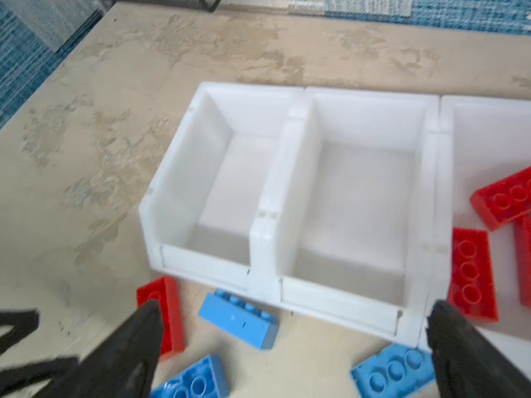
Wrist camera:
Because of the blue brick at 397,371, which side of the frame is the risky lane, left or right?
right
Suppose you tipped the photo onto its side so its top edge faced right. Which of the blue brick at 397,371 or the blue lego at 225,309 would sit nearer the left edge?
the blue brick
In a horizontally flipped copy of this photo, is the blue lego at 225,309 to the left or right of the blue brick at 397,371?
right
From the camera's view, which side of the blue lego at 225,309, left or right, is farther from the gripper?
left
